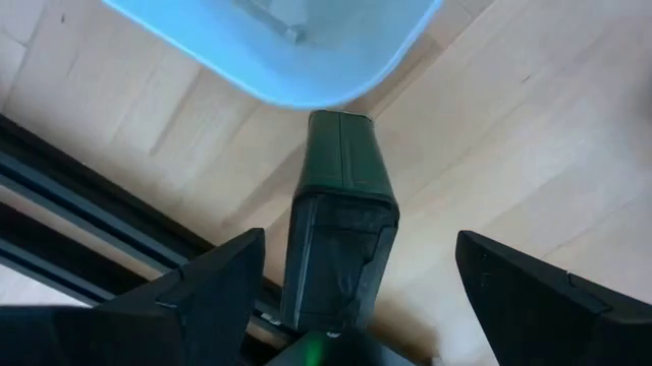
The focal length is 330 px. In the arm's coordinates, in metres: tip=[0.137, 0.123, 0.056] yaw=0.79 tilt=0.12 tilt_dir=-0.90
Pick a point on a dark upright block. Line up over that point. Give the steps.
Dark upright block: at (341, 184)
Going straight down, the gripper lands at: (359, 243)
Offset right in the picture ≈ -0.007 m
Offset up in the picture ≈ 0.024 m
Picture right, in the arm's axes = (cos(yaw), sin(yaw)) = (cos(0.79), sin(0.79)) = (0.704, 0.710)
Picture up, in the arm's axes = (-sin(yaw), cos(yaw)) = (-0.710, 0.704)
Move = offset right × picture right + offset up × picture up = -0.007 × (0.704, 0.710) + 0.024 × (-0.710, 0.704) = (-0.022, 0.012) m
Goal = tip + move = (0.137, 0.123) + (-0.022, 0.012) = (0.115, 0.135) m
Distance to move = √((-0.022)² + 0.012²) = 0.025 m
Lined up before moving (within 0.02 m)? 0.025 ≥ 0.02, so no
